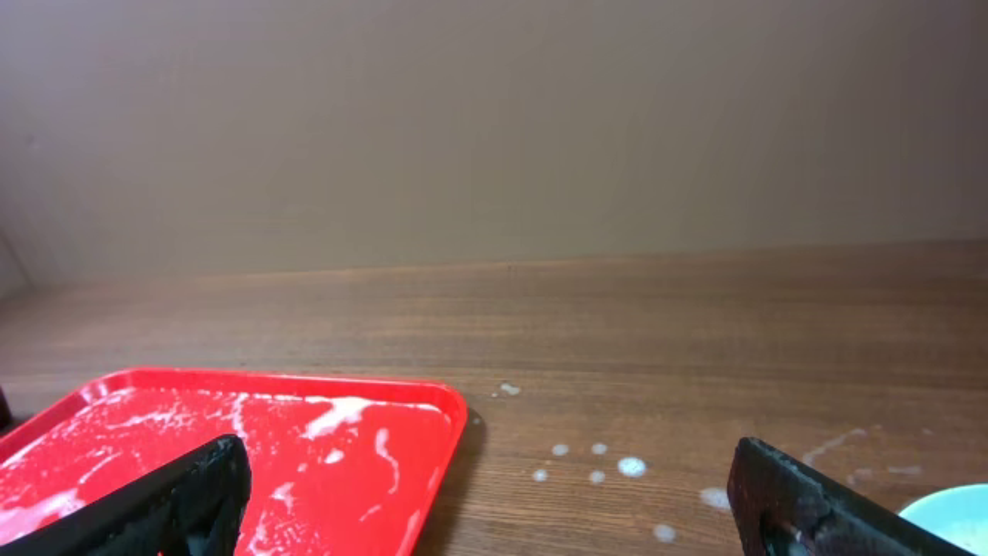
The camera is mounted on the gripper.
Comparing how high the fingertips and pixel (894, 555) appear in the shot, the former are higher.
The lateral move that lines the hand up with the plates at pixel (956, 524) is 0.220 m to the right.
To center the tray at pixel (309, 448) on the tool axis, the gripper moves 0.137 m to the left and 0.204 m down.
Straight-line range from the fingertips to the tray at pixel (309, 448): 0.327 m.
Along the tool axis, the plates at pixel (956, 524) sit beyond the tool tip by 0.095 m.
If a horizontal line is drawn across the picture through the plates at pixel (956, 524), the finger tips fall above it.
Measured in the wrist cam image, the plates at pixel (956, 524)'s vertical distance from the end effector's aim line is 0.133 m down.
